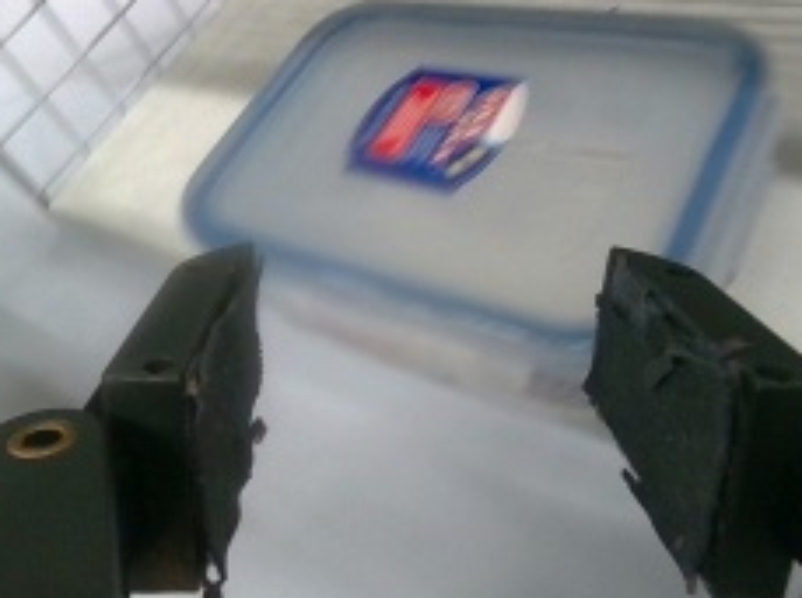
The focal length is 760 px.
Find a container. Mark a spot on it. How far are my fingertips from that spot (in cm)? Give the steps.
Where the fingertips would meet: at (412, 316), depth ~ 11.2 cm
Container: at (488, 169), depth ~ 16.3 cm
Forward = object depth - fingertip depth = 16.3 - 11.2 = 5.1 cm
Right of the fingertips ~ 2.0 cm
Down from the fingertips ~ -2.8 cm
Straight-line distance = sqrt(forward**2 + right**2 + down**2) = sqrt(5.1**2 + 2.0**2 + (-2.8)**2) = 6.2 cm
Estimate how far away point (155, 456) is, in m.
0.070
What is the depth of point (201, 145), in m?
0.294
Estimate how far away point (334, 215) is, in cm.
17.2
